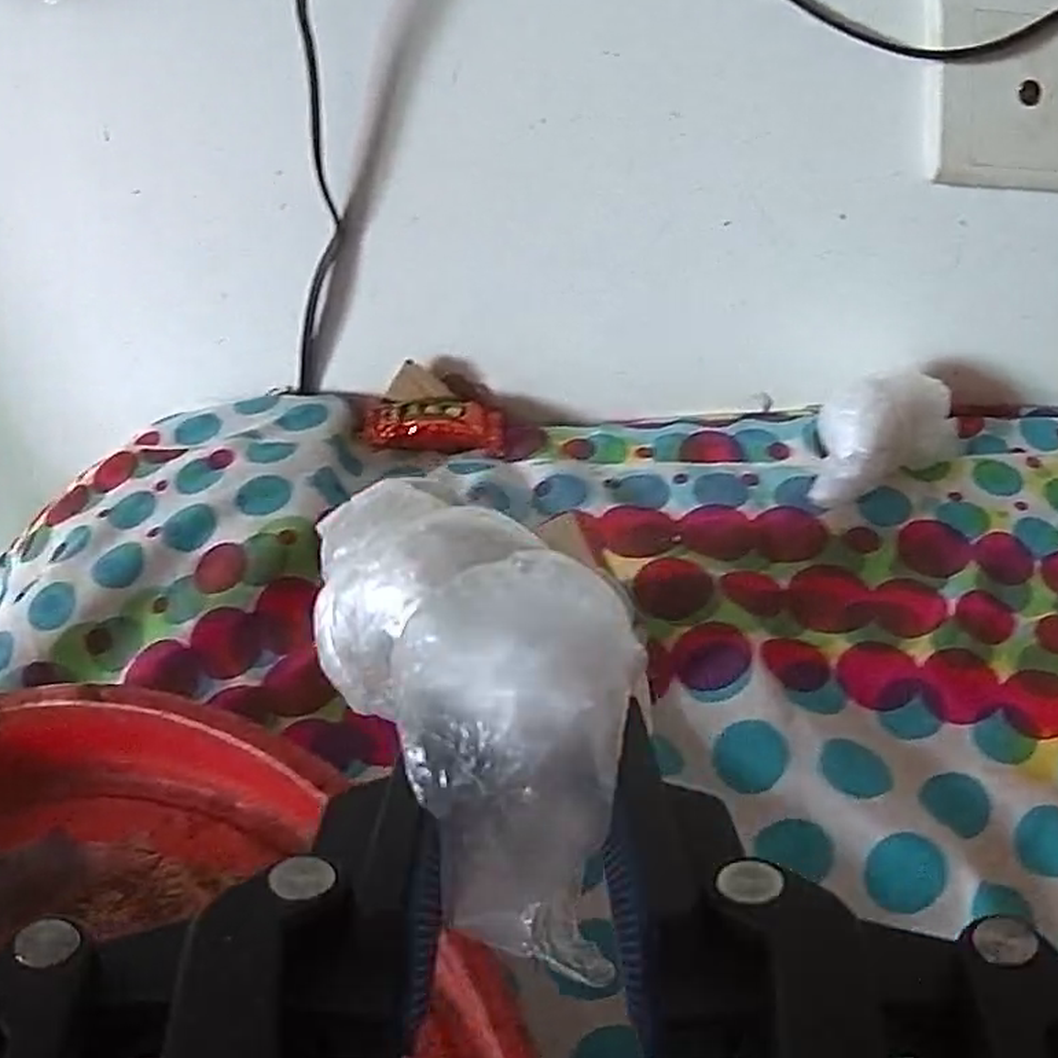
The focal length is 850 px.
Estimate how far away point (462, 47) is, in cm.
30.5
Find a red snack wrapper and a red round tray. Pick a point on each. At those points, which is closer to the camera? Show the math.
Red snack wrapper: at (449, 428), depth ≈ 39.6 cm
Red round tray: at (29, 805), depth ≈ 26.6 cm
Comparison: 26.6 < 39.6
Closer: red round tray
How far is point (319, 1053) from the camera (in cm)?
6.3
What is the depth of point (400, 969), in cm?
6.8
